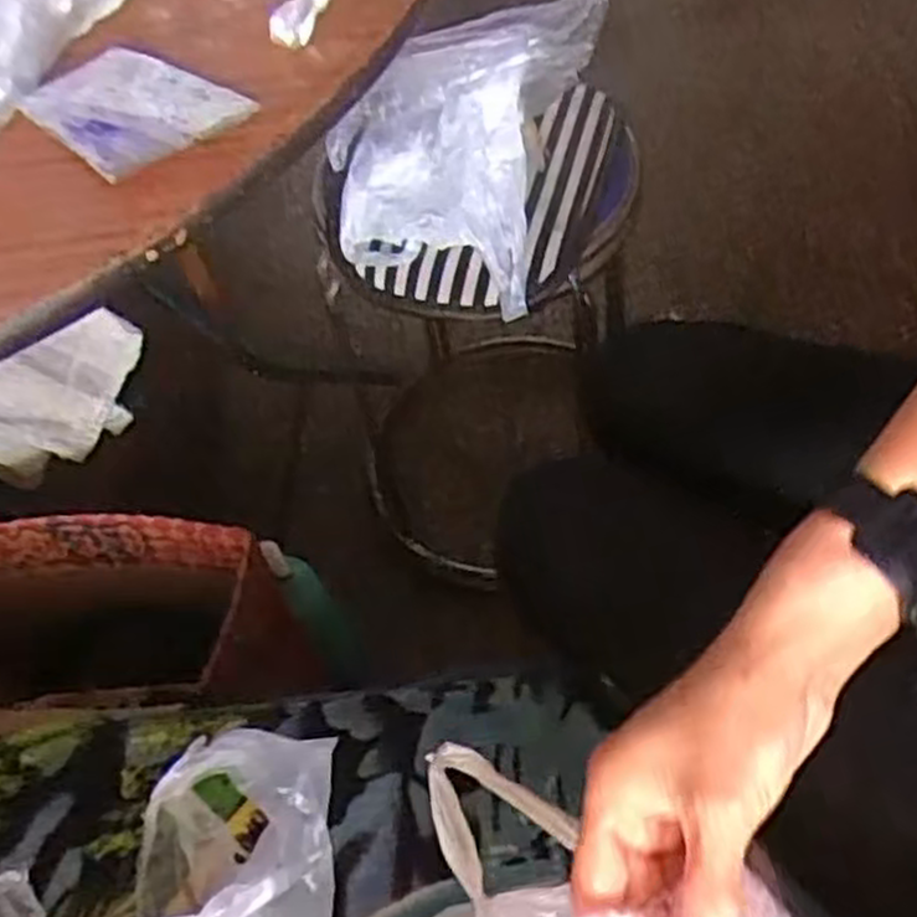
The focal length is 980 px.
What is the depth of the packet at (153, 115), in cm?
44.5
